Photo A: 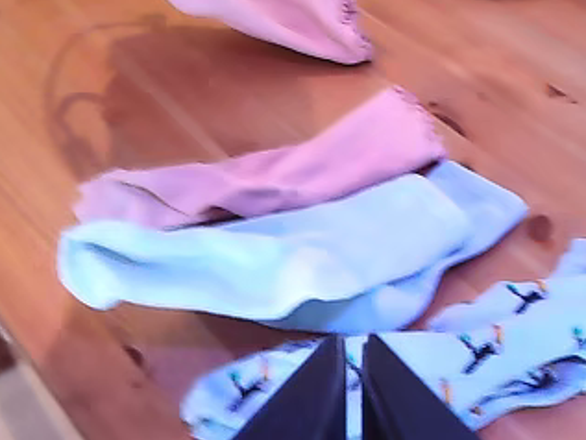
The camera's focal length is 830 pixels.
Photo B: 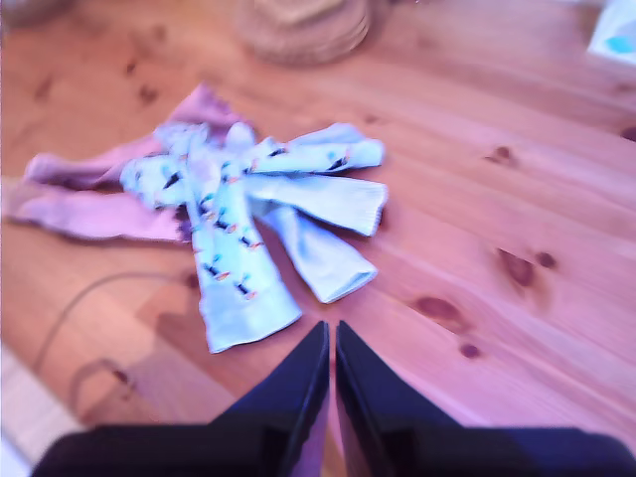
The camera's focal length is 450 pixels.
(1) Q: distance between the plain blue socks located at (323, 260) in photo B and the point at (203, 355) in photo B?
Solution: Roughly 125 millimeters.
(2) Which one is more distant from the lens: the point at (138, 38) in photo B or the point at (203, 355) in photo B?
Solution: The point at (138, 38) in photo B.
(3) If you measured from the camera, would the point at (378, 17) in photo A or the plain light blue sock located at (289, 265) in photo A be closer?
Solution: The plain light blue sock located at (289, 265) in photo A.
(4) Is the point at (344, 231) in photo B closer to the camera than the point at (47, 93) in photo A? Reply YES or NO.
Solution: YES.
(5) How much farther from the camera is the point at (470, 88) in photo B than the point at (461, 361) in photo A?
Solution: 86 millimeters.
